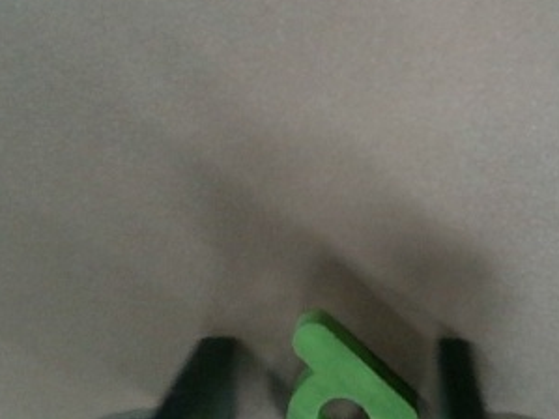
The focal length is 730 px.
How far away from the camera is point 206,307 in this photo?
0.521 feet

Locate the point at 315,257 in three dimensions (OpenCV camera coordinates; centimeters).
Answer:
(0.8, 1.0, 15.3)

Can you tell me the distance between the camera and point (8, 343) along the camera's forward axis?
16.7 centimetres

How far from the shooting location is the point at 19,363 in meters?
0.17

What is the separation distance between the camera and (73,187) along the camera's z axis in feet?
0.51

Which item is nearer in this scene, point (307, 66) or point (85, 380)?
point (307, 66)

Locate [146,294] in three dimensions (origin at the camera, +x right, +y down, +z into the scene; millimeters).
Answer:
(-27, 17, 160)

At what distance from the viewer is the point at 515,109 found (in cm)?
13.9

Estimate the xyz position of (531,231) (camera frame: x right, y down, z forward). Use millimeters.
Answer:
(52, 5, 145)

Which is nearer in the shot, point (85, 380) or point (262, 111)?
point (262, 111)

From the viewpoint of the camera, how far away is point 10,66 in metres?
0.15

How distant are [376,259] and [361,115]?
30 mm

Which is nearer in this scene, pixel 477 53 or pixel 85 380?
pixel 477 53

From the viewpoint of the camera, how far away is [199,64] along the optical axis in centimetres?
14.6

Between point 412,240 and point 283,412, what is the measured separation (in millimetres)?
47

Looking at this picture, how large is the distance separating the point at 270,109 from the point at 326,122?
1.2 cm

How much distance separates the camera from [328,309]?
0.510 feet

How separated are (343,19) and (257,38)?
0.02 meters

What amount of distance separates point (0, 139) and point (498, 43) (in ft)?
0.34

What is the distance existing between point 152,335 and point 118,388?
1.4 cm

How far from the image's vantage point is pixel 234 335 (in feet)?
0.52
